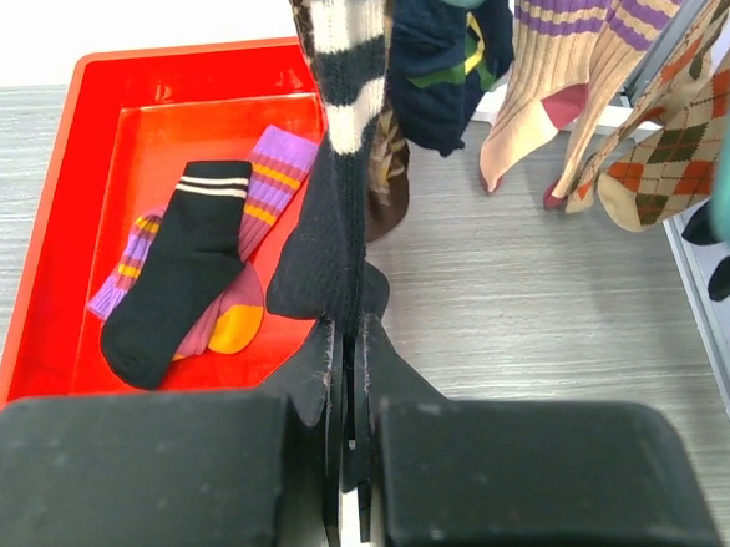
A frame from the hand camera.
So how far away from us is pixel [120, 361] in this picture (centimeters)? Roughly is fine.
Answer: Looks like 45 cm.
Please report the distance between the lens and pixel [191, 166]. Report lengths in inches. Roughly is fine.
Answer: Around 22 in.
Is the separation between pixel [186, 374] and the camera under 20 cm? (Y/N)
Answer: N
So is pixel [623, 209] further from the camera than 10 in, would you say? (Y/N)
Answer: Y
